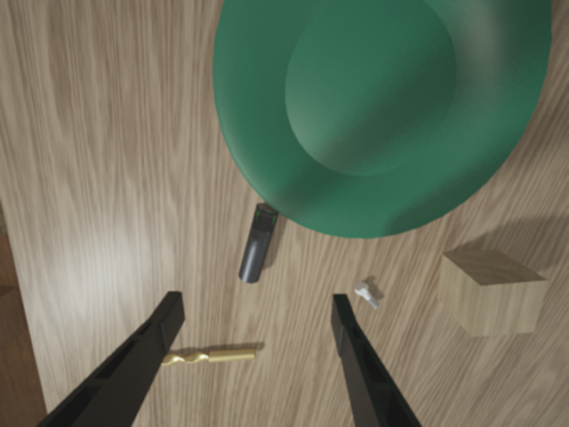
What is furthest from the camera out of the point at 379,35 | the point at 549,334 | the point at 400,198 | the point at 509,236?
the point at 549,334

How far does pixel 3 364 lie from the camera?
131.8 centimetres

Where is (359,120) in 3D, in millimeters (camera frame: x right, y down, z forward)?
(40, -50, 137)

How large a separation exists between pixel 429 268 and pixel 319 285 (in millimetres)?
75

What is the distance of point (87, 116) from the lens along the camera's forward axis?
0.140 m

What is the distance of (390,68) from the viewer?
5.07 inches

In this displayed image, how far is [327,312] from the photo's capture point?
185 mm

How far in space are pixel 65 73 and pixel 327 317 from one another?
8.48 inches

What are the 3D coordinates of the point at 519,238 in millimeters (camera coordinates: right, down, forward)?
(152, 16, 165)

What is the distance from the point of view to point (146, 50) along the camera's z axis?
0.426ft

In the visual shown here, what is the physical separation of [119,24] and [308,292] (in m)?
0.186

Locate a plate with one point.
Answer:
(375, 103)

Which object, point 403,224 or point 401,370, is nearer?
point 403,224

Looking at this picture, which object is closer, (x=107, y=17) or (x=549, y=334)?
(x=107, y=17)

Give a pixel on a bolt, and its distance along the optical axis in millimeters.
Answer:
(368,296), 173 millimeters

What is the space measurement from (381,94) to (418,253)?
103 millimetres

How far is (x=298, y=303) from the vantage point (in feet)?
0.598

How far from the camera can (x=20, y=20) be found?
4.94 inches

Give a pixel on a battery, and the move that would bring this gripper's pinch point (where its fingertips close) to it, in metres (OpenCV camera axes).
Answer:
(258, 243), offset (-0.002, -0.028, 0.026)

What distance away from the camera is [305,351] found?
0.648 ft

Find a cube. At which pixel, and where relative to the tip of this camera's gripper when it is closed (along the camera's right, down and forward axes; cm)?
(491, 293), offset (12.4, -0.3, 1.3)
